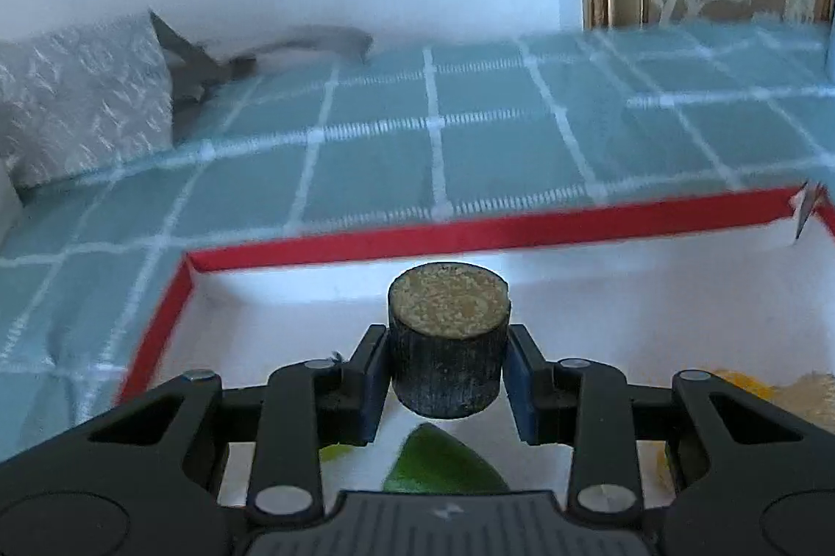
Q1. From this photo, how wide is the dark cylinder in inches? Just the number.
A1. 1.2

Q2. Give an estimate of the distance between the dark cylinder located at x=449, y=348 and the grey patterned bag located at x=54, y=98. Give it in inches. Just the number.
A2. 17.2

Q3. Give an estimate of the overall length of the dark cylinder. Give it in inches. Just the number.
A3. 1.7

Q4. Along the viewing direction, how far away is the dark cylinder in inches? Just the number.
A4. 5.1

